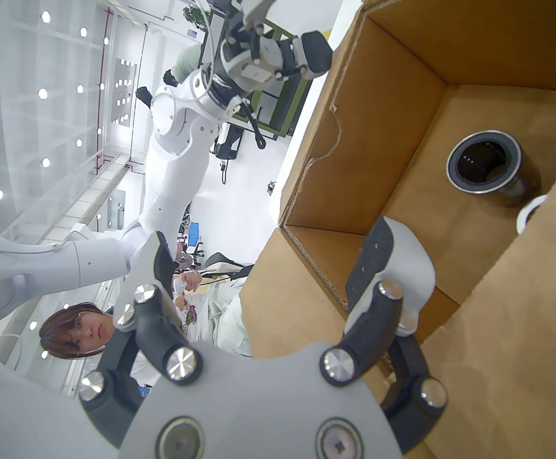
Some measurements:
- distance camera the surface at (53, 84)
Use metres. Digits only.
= 4.310
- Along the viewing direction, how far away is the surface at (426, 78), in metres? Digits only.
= 0.221
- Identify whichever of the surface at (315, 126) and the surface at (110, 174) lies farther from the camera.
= surface at (110, 174)
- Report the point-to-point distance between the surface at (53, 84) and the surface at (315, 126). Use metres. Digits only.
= 7.158
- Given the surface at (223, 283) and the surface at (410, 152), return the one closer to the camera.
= surface at (410, 152)
